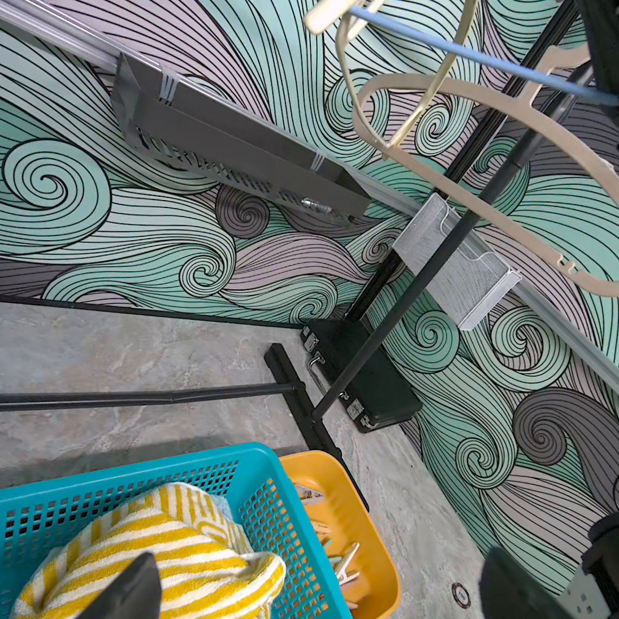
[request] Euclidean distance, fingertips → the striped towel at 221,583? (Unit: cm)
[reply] 30.6 cm
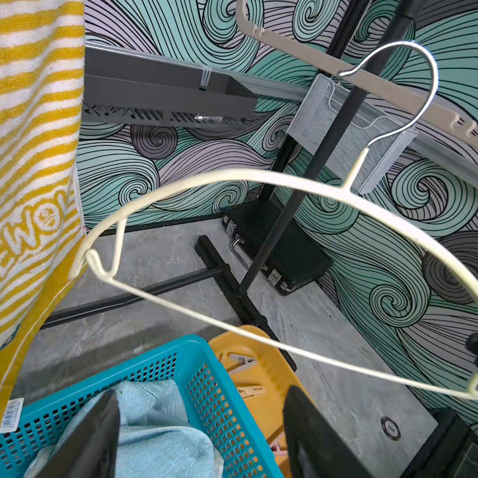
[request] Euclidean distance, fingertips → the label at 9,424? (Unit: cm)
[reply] 34.8 cm
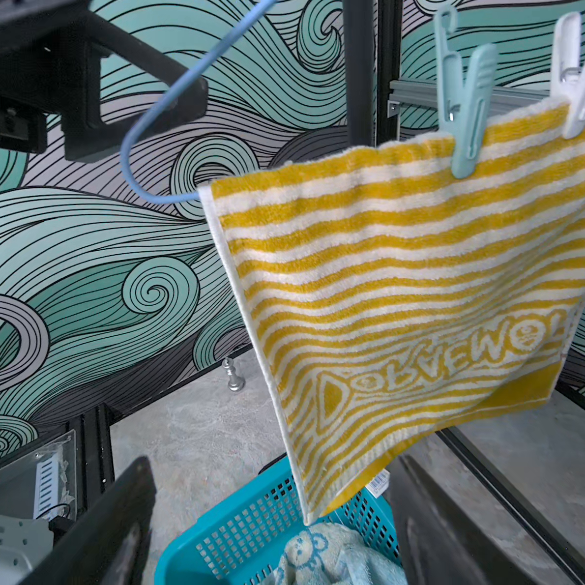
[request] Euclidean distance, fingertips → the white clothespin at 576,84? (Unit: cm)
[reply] 23.8 cm
